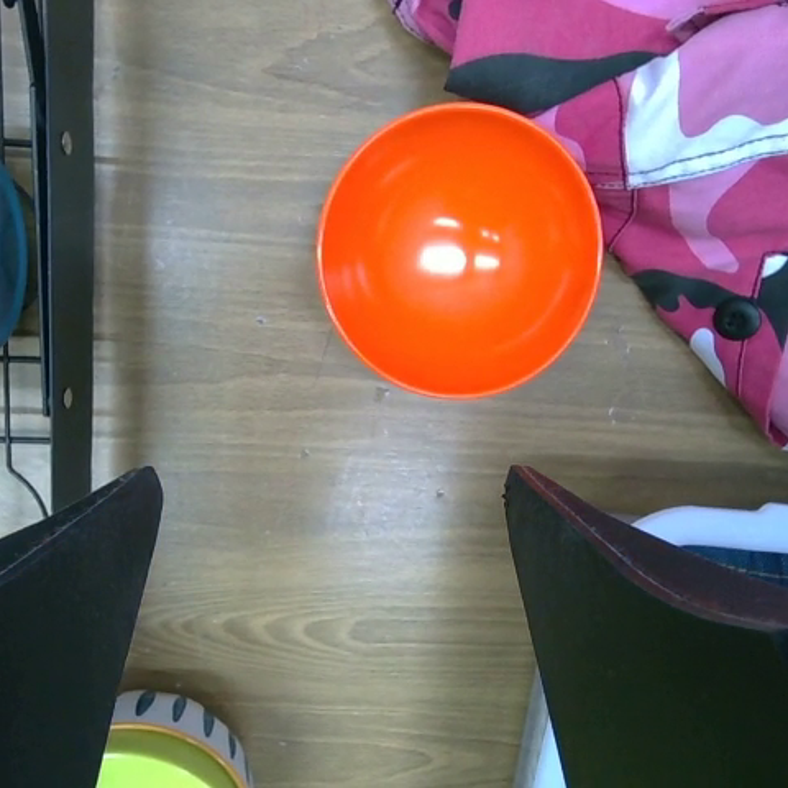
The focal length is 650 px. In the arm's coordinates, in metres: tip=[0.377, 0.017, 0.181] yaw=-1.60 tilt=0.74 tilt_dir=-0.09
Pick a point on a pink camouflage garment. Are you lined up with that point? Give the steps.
Pink camouflage garment: at (718, 122)
Spot straight below the gripper: (322, 393)
Error right in the picture ≈ 0.144 m
Error up in the picture ≈ 0.106 m
Picture right, in the arm's axes = (cos(yaw), sin(yaw)) = (cos(-1.60), sin(-1.60)) = (-0.029, -1.000)
Picture up, in the arm's axes = (-sin(yaw), cos(yaw)) = (1.000, -0.029)
Move = error right × picture right + error up × picture up = 0.144 × (-0.029, -1.000) + 0.106 × (1.000, -0.029) = (0.102, -0.147) m
New position = tip + move = (0.377, 0.017) + (0.102, -0.147) = (0.479, -0.130) m
Length of the move = √(0.102² + (-0.147)²) = 0.179 m
Lined up (within 0.02 m)? 0.179 ≥ 0.02, so no
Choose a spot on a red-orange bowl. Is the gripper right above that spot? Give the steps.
Red-orange bowl: at (458, 247)
Spot straight below the gripper: (322, 393)
Error right in the picture ≈ 0.059 m
Error up in the picture ≈ 0.066 m
Picture right, in the arm's axes = (cos(yaw), sin(yaw)) = (cos(-1.60), sin(-1.60)) = (-0.029, -1.000)
Picture up, in the arm's axes = (-sin(yaw), cos(yaw)) = (1.000, -0.029)
Move = error right × picture right + error up × picture up = 0.059 × (-0.029, -1.000) + 0.066 × (1.000, -0.029) = (0.064, -0.061) m
New position = tip + move = (0.377, 0.017) + (0.064, -0.061) = (0.441, -0.044) m
Length of the move = √(0.064² + (-0.061)²) = 0.088 m
Lined up (within 0.02 m)? 0.088 ≥ 0.02, so no
